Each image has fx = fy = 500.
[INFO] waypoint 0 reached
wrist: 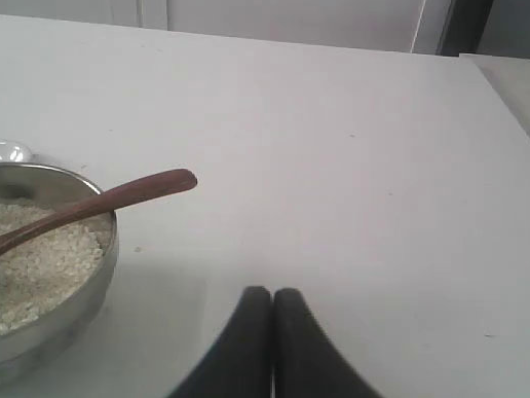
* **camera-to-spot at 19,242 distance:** 290 millimetres
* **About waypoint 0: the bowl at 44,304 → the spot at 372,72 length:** 534 millimetres
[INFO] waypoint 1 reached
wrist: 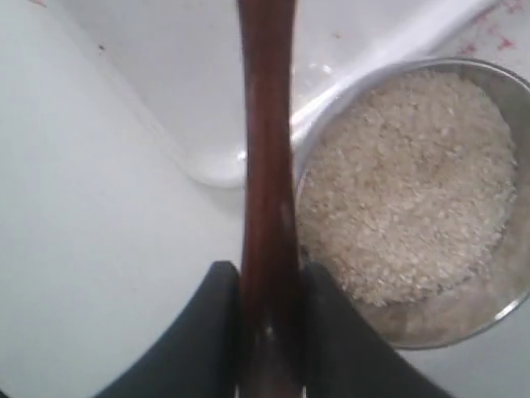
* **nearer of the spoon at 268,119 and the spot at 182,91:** the spoon at 268,119
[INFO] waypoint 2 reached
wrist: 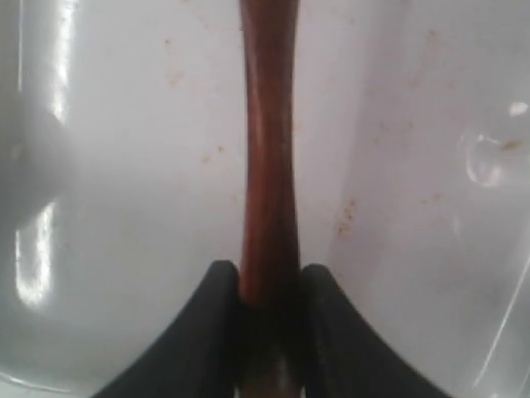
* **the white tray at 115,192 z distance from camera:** 154 millimetres
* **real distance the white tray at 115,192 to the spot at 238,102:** 46 millimetres
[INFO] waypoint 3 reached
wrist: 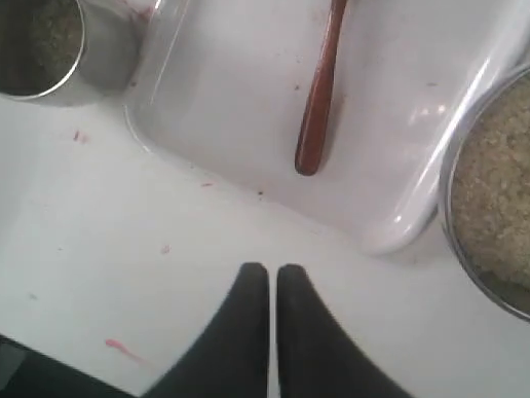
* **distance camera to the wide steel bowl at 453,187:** 252 millimetres
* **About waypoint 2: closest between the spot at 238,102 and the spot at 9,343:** the spot at 238,102
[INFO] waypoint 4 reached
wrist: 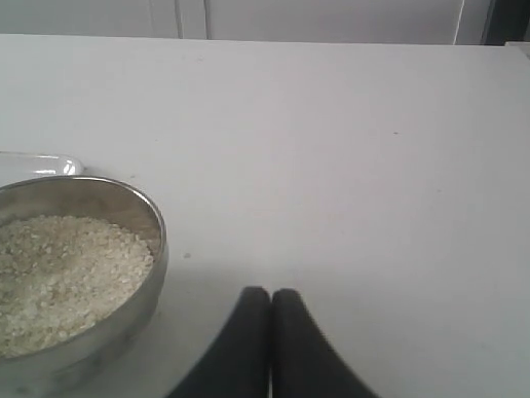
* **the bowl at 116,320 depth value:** 257 millimetres
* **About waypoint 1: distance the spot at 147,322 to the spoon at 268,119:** 210 millimetres
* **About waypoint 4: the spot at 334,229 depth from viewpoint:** 400 millimetres
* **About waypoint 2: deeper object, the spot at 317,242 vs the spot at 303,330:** the spot at 317,242
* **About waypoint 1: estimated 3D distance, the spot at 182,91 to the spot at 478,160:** 155 millimetres
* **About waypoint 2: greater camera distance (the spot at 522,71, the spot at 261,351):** the spot at 522,71
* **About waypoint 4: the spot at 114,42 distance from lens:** 744 millimetres
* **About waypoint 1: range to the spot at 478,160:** 259 millimetres
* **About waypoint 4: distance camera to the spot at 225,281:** 351 millimetres
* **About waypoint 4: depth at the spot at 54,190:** 340 millimetres
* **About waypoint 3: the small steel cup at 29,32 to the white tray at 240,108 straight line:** 123 millimetres
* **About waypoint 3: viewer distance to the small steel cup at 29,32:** 277 millimetres
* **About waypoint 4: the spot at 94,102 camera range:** 581 millimetres
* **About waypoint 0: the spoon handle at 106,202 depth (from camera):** 289 millimetres
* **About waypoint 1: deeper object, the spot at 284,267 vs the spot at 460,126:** the spot at 460,126
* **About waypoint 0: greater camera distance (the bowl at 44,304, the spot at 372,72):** the spot at 372,72
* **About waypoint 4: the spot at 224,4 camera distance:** 879 millimetres
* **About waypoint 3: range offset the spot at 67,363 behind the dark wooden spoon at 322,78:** 48 millimetres
